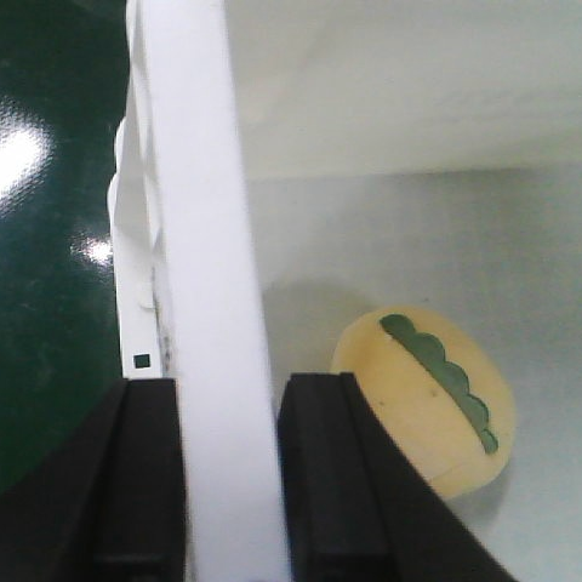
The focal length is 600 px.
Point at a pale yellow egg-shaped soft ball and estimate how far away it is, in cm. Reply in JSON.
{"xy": [420, 412], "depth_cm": 25.1}
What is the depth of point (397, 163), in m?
0.335
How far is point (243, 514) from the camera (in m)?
0.086
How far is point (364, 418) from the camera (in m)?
0.092
